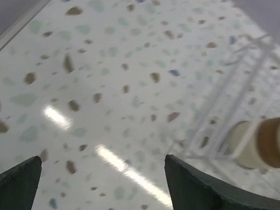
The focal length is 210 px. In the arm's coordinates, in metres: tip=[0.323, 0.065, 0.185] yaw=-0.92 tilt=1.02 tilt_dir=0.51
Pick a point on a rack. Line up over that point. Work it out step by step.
Rack: at (220, 101)
Spot straight below the gripper: (82, 159)
Gap right in the picture: about 0.251 m
Gap up in the picture: about 0.105 m
Picture right, in the arm's axes = (cos(yaw), sin(yaw)) = (cos(-0.92), sin(-0.92)) = (0.606, -0.796)
Picture up, in the arm's axes = (-sin(yaw), cos(yaw)) = (0.796, 0.606)
Move = gap right * picture right + gap up * picture up = 0.251 * (0.606, -0.796) + 0.105 * (0.796, 0.606) = (0.236, -0.136) m
Goal = tip + move = (0.323, 0.065) + (0.236, -0.136) = (0.559, -0.071) m
Distance to move = sqrt(0.236^2 + (-0.136)^2) = 0.272 m
Lined up before the move (within 0.02 m)? 0.272 >= 0.02, so no
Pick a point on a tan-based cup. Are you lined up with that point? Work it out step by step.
Tan-based cup: at (256, 144)
Spot straight below the gripper: (82, 159)
Gap right in the picture: about 0.223 m
Gap up in the picture: about 0.019 m
Picture right, in the arm's axes = (cos(yaw), sin(yaw)) = (cos(-0.92), sin(-0.92)) = (0.606, -0.796)
Picture up, in the arm's axes = (-sin(yaw), cos(yaw)) = (0.796, 0.606)
Move = gap right * picture right + gap up * picture up = 0.223 * (0.606, -0.796) + 0.019 * (0.796, 0.606) = (0.150, -0.166) m
Goal = tip + move = (0.323, 0.065) + (0.150, -0.166) = (0.473, -0.101) m
Distance to move = sqrt(0.150^2 + (-0.166)^2) = 0.224 m
Lined up (within 0.02 m)? 0.224 >= 0.02, so no
